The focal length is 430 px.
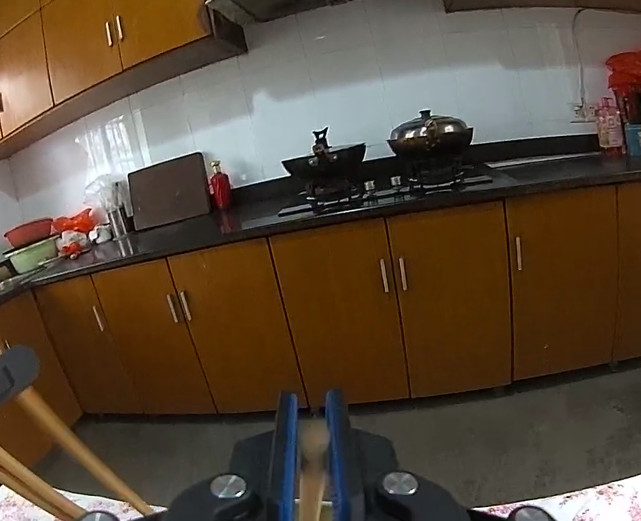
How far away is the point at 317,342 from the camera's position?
1434 mm

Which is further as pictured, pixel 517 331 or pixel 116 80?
pixel 116 80

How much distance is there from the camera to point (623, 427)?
3.439 feet

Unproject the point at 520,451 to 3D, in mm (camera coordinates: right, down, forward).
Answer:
(623, 572, 1120)

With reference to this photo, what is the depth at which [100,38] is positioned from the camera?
1.42 meters

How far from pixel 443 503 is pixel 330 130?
1805 millimetres

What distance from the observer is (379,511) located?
0.236ft

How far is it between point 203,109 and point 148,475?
1563mm

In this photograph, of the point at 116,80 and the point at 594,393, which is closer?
the point at 594,393

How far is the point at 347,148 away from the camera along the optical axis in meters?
1.43

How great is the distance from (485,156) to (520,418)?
1058 millimetres

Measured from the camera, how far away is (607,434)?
41.28 inches

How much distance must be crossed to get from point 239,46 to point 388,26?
24.81 inches

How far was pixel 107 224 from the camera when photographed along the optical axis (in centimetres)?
196.9

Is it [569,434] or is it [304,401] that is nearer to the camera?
[569,434]

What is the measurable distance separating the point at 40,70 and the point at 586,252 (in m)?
2.29

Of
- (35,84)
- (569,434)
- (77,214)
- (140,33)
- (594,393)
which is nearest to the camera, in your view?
(569,434)

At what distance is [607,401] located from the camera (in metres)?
1.19

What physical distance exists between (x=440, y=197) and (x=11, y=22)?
2106 mm

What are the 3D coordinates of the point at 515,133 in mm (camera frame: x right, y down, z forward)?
(831, -555, 1645)

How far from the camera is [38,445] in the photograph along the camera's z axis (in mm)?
1407

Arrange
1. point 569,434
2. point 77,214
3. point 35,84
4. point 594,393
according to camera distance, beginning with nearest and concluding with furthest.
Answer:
point 569,434 → point 594,393 → point 35,84 → point 77,214

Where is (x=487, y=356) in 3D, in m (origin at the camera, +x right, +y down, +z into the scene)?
(0.571, 0.319, 1.359)
